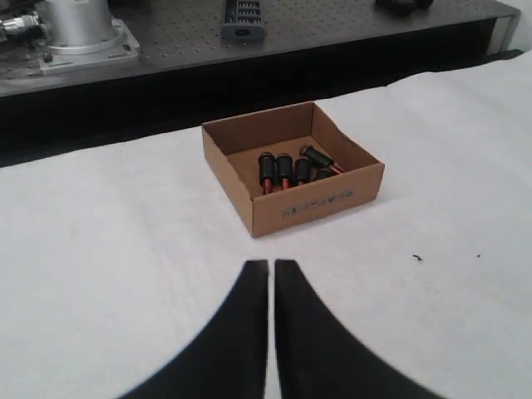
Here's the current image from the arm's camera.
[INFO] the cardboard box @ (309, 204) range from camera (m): 0.397
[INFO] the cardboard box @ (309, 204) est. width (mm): 155
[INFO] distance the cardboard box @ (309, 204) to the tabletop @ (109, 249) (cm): 19.3
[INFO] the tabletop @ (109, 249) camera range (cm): 38.3
